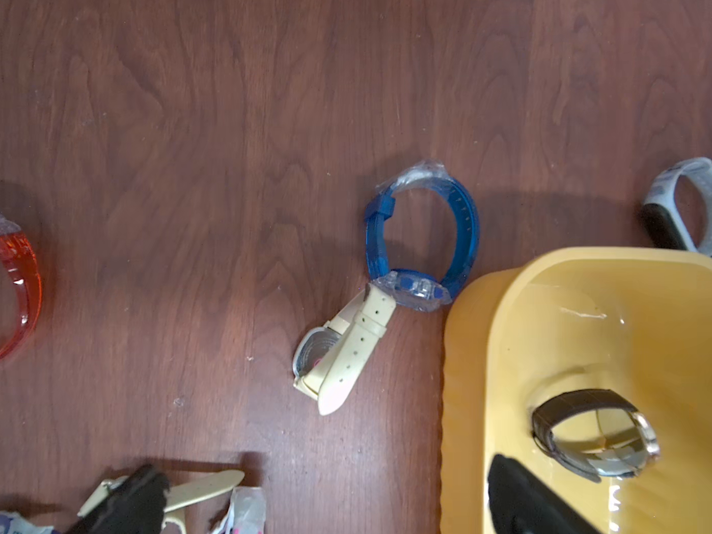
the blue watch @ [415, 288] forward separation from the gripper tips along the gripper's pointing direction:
10 cm
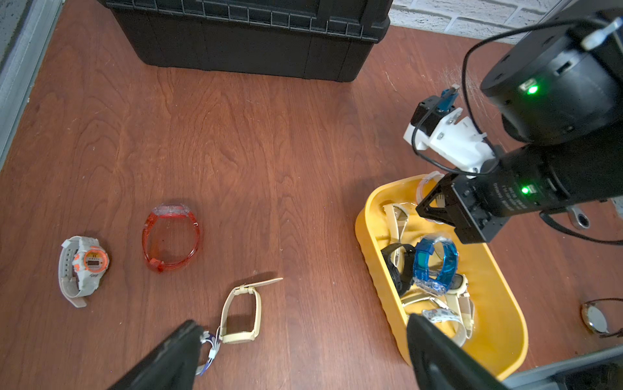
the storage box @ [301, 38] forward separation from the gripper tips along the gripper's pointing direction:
35 cm
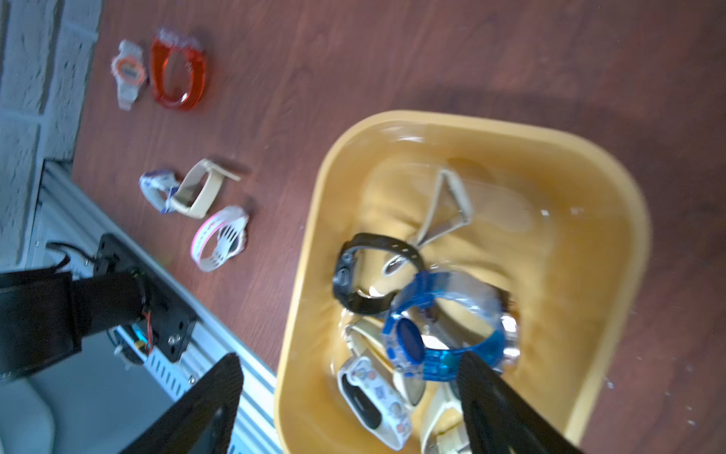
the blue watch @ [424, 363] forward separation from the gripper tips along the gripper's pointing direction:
5 cm
